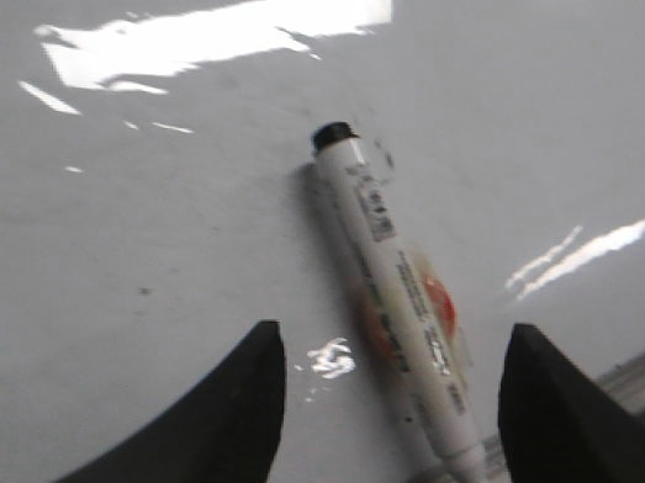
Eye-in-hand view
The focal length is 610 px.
| the marker seen at (392, 292) distance from lens | 7 inches |
